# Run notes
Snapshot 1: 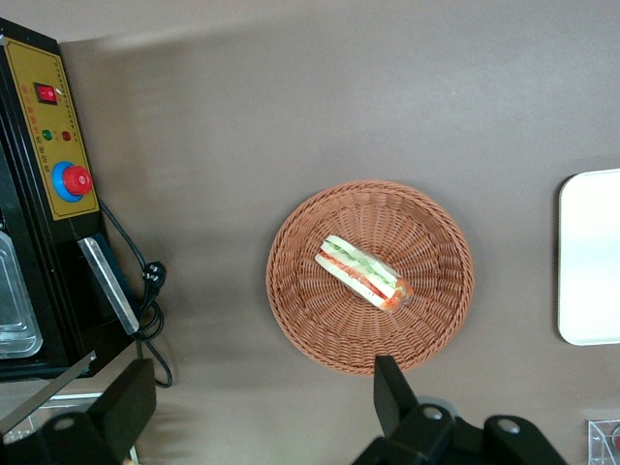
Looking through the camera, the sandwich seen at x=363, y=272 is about 19.4 inches away.
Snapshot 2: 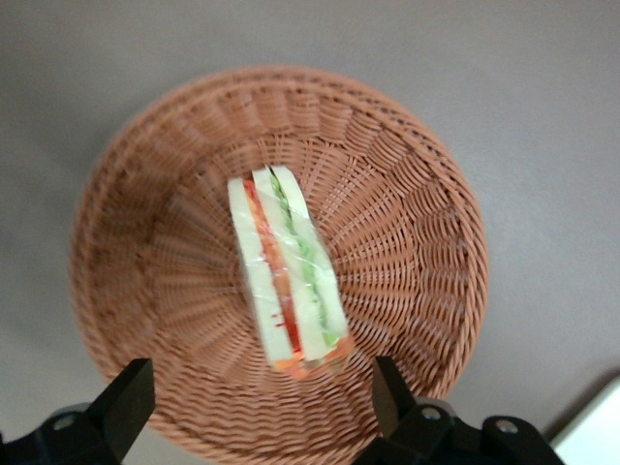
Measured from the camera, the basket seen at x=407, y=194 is 11.0 inches away.
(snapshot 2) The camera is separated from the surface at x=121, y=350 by 11.1 inches.
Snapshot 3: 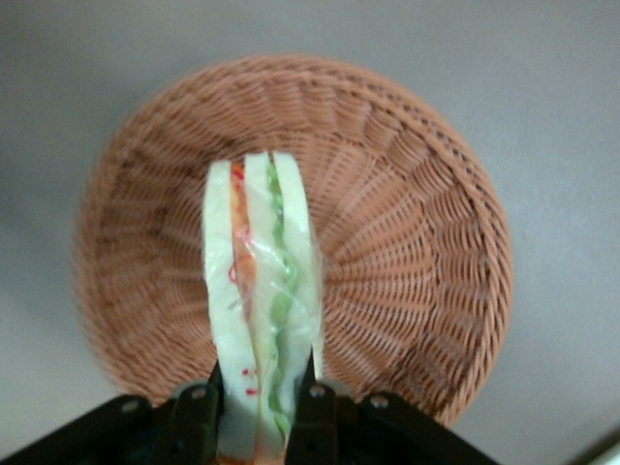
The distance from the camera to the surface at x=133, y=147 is 9.5 inches.
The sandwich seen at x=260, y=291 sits 5.2 inches from the camera.
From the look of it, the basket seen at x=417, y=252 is 10.7 inches from the camera.
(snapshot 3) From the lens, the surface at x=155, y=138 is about 9.6 inches away.
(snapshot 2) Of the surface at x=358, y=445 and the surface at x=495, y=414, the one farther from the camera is the surface at x=495, y=414.
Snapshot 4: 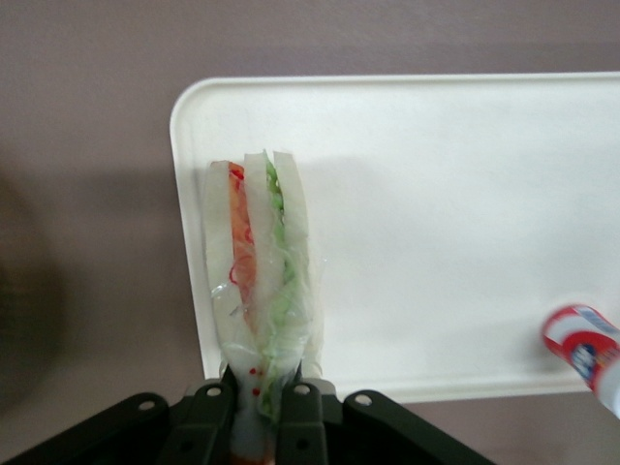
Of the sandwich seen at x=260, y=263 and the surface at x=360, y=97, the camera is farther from the surface at x=360, y=97.
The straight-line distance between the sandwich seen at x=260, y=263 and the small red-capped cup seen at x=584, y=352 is 11.5 inches.
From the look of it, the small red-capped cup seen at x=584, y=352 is 11.5 inches from the camera.
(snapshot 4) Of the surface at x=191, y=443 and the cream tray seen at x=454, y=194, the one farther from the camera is the cream tray seen at x=454, y=194.
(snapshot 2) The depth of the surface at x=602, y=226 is 11.8 inches.
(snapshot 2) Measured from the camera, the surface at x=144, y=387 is 5.3 inches away.
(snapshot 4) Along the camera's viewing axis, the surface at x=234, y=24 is 9.4 inches out.
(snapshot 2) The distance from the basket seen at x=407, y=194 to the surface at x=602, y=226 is 6.5 inches.
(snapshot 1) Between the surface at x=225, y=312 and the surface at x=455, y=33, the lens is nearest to the surface at x=455, y=33.
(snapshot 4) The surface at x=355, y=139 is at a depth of 10.4 inches.
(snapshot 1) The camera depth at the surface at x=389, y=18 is 20.1 inches.
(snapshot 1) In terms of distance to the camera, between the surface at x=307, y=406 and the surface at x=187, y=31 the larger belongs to the surface at x=307, y=406.
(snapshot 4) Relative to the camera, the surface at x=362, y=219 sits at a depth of 11.2 inches.
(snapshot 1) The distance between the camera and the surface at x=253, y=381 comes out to 25.8 inches.
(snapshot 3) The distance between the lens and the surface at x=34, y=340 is 13.7 inches.
